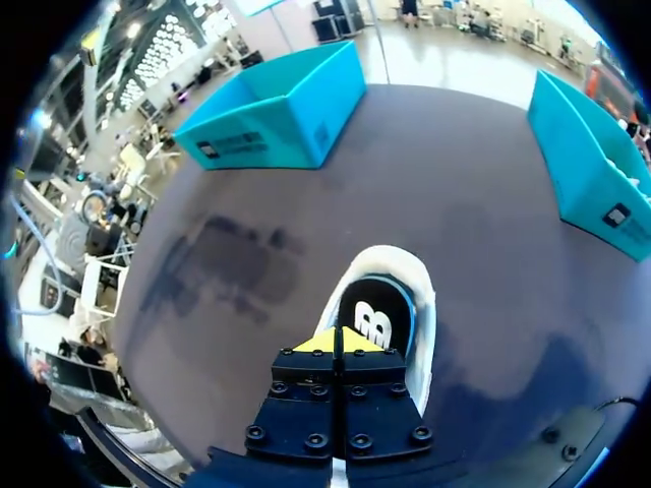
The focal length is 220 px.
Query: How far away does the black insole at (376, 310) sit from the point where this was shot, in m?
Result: 0.134 meters
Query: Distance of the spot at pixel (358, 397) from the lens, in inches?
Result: 2.4 inches
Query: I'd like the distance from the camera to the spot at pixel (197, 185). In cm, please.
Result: 43.9 centimeters
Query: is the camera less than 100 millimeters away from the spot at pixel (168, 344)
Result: no
